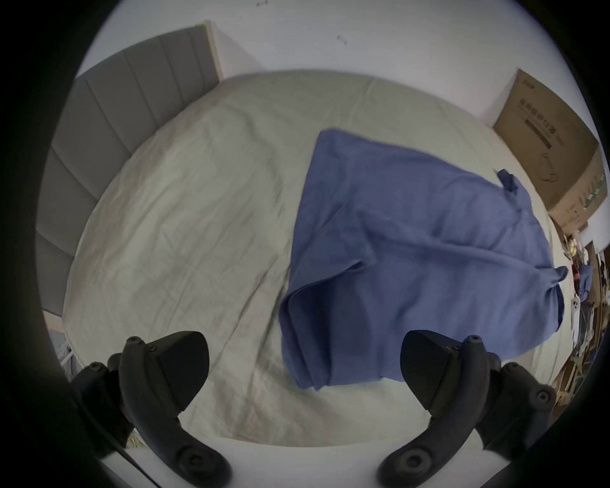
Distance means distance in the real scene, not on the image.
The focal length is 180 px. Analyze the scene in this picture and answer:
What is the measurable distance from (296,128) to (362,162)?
137 millimetres

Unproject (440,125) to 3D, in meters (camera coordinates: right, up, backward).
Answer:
(0.365, 0.320, -0.324)

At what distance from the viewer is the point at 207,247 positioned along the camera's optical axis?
0.594 feet

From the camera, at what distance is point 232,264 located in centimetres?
17.2

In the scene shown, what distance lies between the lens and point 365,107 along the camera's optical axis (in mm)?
329

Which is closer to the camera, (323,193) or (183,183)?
(323,193)

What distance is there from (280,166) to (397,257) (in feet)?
0.61

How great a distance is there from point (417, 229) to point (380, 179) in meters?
0.08

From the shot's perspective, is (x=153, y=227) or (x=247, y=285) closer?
(x=247, y=285)

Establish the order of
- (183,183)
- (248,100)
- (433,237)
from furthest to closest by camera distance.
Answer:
(248,100)
(183,183)
(433,237)

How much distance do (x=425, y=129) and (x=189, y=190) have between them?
0.49m

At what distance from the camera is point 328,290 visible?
157mm

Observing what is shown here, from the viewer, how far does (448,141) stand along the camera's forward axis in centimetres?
28.7

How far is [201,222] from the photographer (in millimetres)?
196

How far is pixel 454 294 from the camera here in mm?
152

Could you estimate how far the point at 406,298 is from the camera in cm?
15.5

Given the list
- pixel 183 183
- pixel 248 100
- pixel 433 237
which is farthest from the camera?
pixel 248 100

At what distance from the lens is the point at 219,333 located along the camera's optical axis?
142 millimetres

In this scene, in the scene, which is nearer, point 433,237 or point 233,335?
point 233,335

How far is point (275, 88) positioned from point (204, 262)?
1.761ft

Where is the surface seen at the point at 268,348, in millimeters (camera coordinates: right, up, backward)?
(-32, -90, -138)

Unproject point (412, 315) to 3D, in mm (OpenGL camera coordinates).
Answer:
(103, -69, -147)

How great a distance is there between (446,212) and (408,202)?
0.07 meters
